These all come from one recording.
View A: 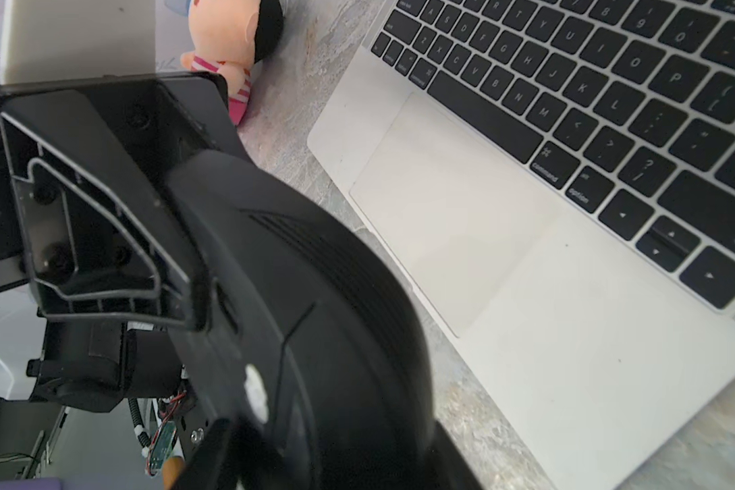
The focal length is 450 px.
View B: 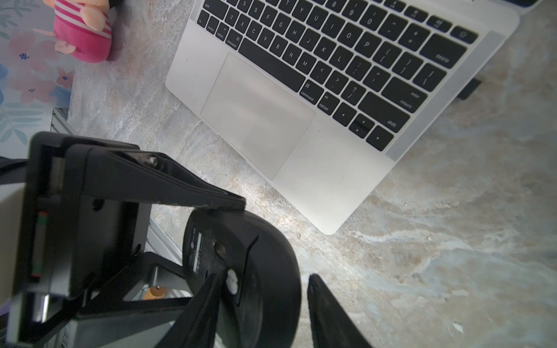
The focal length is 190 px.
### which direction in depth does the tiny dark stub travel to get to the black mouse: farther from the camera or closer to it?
closer

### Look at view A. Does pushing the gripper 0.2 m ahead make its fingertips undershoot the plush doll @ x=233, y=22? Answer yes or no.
yes

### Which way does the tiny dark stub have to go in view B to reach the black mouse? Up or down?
down

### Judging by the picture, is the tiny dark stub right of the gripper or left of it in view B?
right

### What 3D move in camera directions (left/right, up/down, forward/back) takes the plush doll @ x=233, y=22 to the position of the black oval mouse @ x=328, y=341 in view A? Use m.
right: 0.102 m, then down: 0.183 m, then back: 0.401 m

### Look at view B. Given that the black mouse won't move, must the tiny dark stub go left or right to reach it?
left

